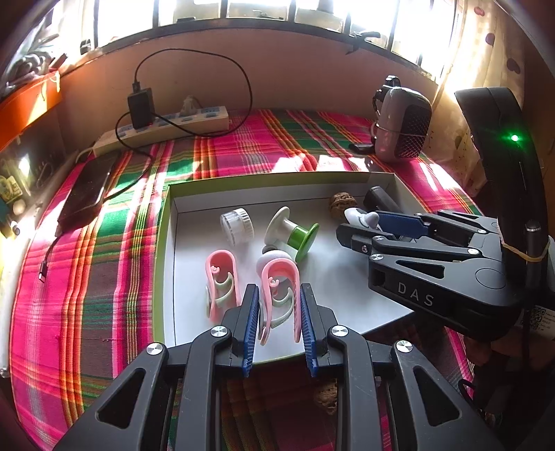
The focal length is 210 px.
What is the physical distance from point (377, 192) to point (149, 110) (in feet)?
1.211

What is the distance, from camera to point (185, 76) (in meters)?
0.314

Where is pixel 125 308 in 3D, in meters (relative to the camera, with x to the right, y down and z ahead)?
(-0.116, 0.056, 0.127)

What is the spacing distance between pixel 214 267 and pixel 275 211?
0.088 meters

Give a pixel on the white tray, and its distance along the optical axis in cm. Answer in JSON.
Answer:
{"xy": [163, 243], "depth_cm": 13.7}

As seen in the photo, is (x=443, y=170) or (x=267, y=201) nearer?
(x=267, y=201)

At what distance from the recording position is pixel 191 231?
0.178 m

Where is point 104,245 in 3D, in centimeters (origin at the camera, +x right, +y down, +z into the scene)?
(-16.9, 1.0, 15.8)

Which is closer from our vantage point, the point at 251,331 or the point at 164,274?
the point at 251,331

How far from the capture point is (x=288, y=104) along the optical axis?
42.9cm

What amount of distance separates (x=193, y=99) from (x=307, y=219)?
331 mm

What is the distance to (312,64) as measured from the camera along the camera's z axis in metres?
0.358

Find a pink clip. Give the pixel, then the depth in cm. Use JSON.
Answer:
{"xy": [280, 288], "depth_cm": 12.9}

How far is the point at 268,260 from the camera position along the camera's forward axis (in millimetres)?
139

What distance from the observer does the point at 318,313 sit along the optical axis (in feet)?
0.292

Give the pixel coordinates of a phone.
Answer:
[87, 194]

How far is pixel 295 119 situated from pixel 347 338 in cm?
42.0

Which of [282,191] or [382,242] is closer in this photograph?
[382,242]

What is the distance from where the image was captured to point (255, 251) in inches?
6.77

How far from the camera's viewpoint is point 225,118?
1.011ft
